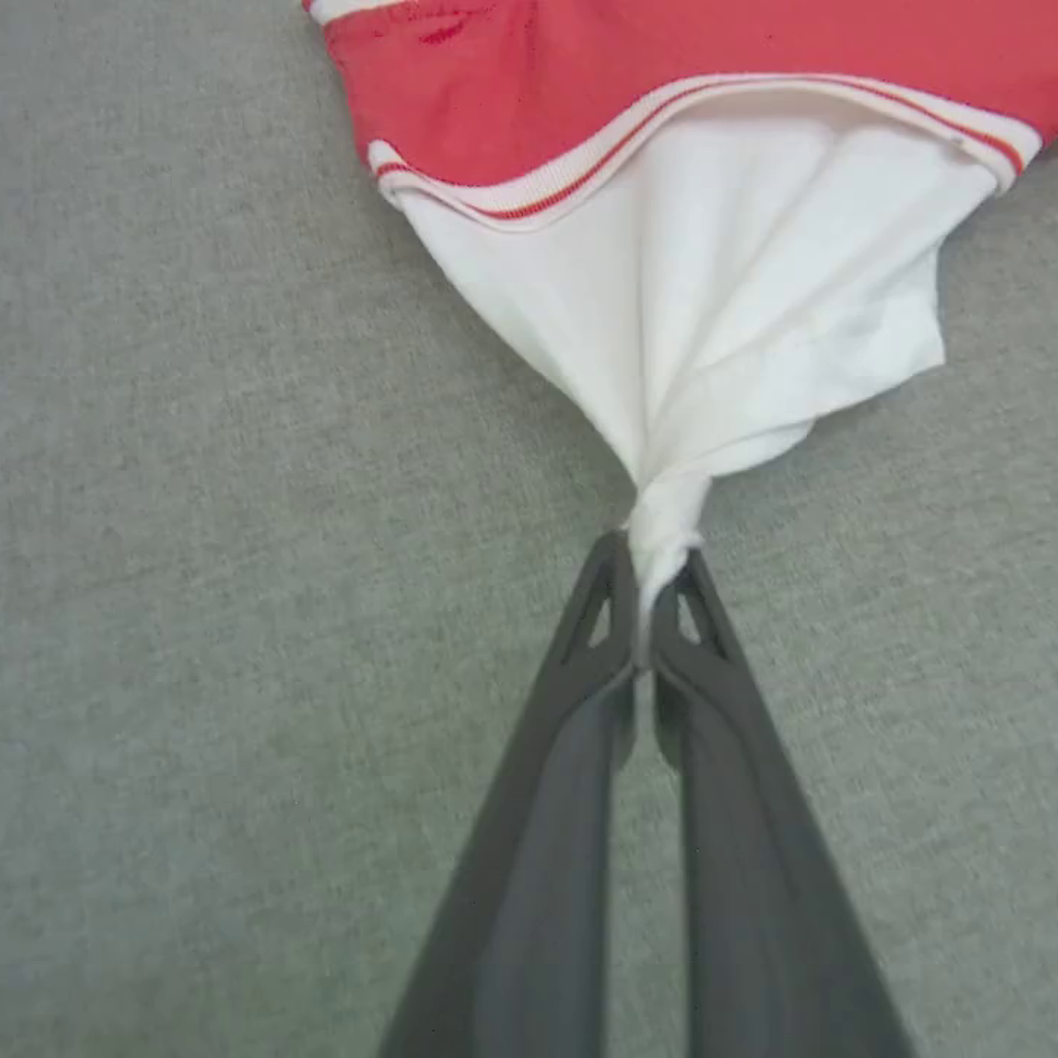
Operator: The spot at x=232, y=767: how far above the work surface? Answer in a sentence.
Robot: Relative to the work surface, the height of the spot at x=232, y=767 is 0.0 centimetres.
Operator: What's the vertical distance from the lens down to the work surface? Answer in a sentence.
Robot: The lens's height over the work surface is 14.2 centimetres.
